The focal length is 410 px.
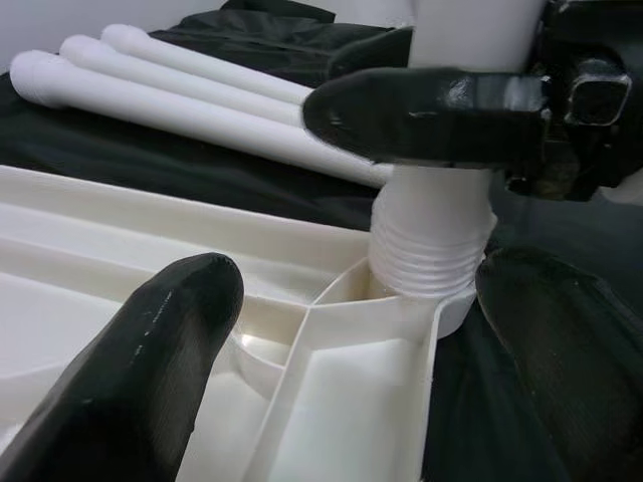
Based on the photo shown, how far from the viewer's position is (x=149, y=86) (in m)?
0.33

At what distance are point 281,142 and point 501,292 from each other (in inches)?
8.89

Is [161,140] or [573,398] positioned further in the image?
[161,140]

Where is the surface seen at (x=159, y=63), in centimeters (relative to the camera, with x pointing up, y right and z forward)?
(16.8, -15.9, 38.2)

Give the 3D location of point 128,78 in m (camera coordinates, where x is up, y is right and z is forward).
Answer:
(0.141, -0.172, 0.349)

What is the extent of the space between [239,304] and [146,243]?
148 mm

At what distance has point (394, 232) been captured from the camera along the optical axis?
166mm

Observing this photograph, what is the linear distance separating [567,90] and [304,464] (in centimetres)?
13.5

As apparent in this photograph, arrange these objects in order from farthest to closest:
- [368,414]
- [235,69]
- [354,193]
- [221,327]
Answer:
[235,69] → [354,193] → [368,414] → [221,327]

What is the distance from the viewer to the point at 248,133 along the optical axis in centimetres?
29.5

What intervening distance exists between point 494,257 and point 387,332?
86mm

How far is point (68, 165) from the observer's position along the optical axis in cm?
28.4

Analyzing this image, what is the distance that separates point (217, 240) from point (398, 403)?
12.6 cm

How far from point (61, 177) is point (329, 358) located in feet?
0.60

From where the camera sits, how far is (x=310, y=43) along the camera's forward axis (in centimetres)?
49.3

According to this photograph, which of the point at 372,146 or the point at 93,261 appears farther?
the point at 93,261

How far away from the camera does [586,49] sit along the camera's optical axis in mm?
94

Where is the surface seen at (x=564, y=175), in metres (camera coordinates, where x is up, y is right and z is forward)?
(0.018, 0.064, 0.109)

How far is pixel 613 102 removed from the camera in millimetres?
90

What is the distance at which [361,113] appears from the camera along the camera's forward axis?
4.21 inches

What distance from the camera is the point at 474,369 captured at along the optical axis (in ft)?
0.58

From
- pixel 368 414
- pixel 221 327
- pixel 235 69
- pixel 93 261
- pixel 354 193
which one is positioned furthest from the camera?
pixel 235 69

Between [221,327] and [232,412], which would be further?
[232,412]
